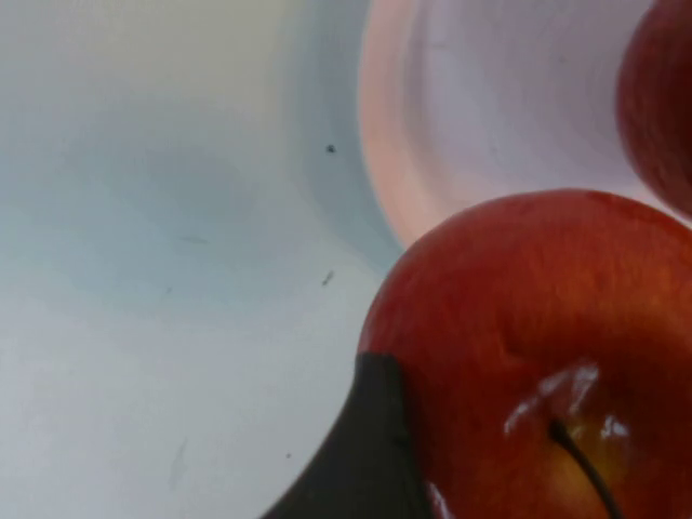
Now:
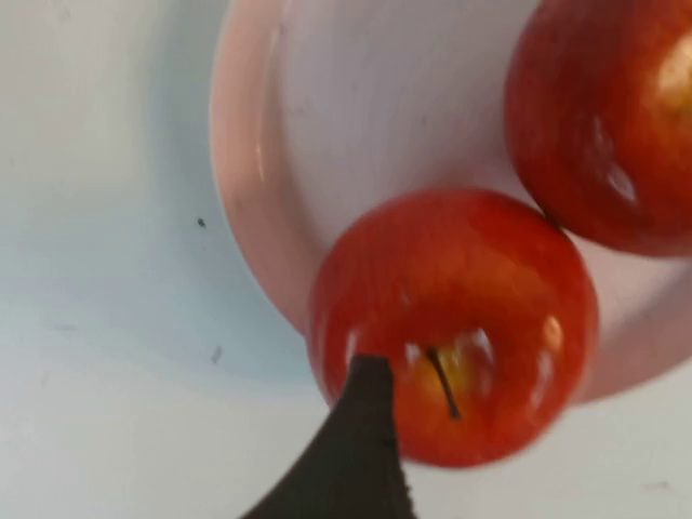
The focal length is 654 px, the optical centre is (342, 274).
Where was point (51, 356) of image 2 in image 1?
[179, 264]
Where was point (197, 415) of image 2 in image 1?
[305, 334]
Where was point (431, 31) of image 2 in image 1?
out of view
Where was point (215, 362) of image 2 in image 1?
[325, 287]
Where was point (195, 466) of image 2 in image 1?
[298, 382]
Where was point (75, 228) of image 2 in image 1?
[214, 146]
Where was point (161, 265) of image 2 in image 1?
[289, 187]
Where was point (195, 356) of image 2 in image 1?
[310, 277]
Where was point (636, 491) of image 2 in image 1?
out of view
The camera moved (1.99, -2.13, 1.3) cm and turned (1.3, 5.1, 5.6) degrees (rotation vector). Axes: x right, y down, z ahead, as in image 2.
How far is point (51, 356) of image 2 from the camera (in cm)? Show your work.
Same point in image 1: (179, 264)
Lens distortion: small
With the camera's turn undone = (179, 264) rotated by (-1.3, -5.1, -5.6) degrees = (116, 298)
Shift in x = 116 - 51 = 65 px
Pixels from centre = 116 - 342 = -226 px
Depth = (focal length * move right - pixels from centre * move ahead) / shift = (654 * 1.99 - (-226) * 1.3) / 65 = (1301.46 - (-293.8)) / 65 = 1595.26 / 65 = 24.5 cm
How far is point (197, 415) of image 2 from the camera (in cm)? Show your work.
Same point in image 1: (305, 334)
Lens distortion: small
With the camera's turn undone = (305, 334) rotated by (-1.3, -5.1, -5.6) degrees = (253, 356)
Shift in y = 356 - 415 = -59 px
Pixels from centre = 356 - 274 = 82 px
Depth = (focal length * move down - pixels from centre * move ahead) / shift = (654 * (-2.13) - 82 * 1.3) / (-59) = (-1393.02 - 106.6) / (-59) = -1499.62 / (-59) = 25.4 cm
